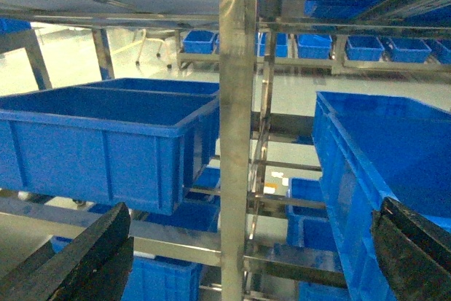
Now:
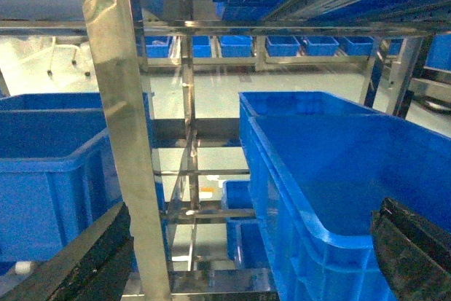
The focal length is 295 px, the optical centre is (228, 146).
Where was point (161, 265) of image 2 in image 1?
[240, 228]
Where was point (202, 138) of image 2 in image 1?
[274, 132]
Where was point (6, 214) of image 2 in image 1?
[120, 168]
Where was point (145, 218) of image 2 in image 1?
[235, 182]
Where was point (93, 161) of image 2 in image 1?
[188, 136]
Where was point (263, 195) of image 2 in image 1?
[336, 185]
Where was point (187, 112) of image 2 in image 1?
[263, 107]
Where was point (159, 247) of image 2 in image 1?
[241, 210]
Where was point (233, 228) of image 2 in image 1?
[295, 222]
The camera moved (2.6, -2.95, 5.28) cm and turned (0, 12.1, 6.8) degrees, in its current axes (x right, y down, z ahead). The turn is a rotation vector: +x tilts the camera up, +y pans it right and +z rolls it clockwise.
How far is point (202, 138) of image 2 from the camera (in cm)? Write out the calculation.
Same point in image 1: (274, 132)
Lens distortion: small
Corrected for the turn = (274, 132) rotated by (0, -12.1, -6.8) degrees = (210, 131)
Parallax in x = 210 - 202 = 8 px, too small to triangulate
Depth by eye: about 113.3 cm
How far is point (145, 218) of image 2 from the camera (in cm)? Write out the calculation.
Same point in image 1: (235, 182)
Lens distortion: small
Corrected for the turn = (235, 182) rotated by (0, -12.1, -6.8) degrees = (177, 185)
Parallax in y = 185 - 218 = -33 px
Pixels from centre = 185 - 146 = 39 px
Depth = (focal length * move down - pixels from centre * move ahead) / parallax = (295 * (-2.95) - 39 * 5.28) / (-33) = (-870.25 - 205.92) / (-33) = -1076.17 / (-33) = 32.6 cm
